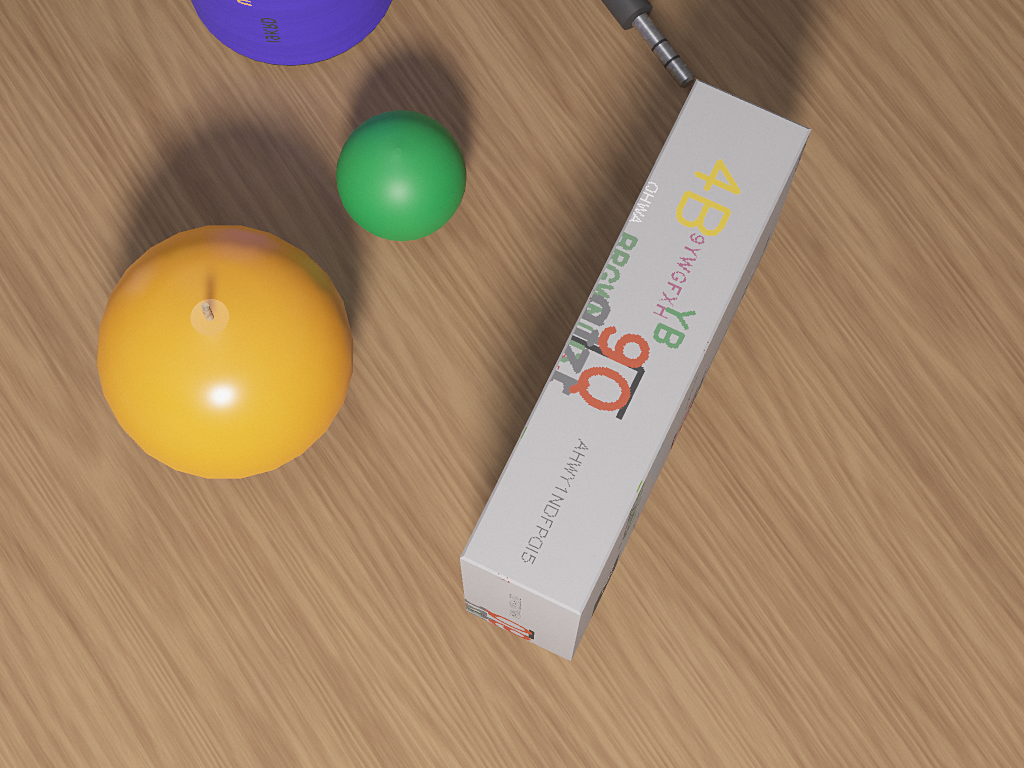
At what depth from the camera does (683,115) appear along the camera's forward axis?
0.600m

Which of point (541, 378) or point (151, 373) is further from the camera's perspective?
point (541, 378)

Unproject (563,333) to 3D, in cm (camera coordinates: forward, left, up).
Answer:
(67.9, -1.7, 1.7)

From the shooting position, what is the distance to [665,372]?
0.579 metres

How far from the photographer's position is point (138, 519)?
662 mm

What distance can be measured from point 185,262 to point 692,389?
0.514 feet

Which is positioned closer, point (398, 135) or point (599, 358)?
point (599, 358)

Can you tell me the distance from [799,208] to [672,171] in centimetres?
10.8

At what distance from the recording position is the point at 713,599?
655 millimetres

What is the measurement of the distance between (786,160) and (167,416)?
19.8 centimetres

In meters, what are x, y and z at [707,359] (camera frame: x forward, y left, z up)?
(0.621, -0.059, 0.007)

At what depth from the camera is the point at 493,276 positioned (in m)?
0.684

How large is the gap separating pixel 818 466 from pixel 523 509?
0.138 meters

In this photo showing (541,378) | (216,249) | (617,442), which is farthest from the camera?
(541,378)

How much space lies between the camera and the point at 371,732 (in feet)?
2.111

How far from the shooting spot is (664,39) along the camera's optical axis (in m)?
0.698

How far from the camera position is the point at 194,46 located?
2.318 feet

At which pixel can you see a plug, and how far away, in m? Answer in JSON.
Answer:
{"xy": [651, 36], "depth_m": 0.698}
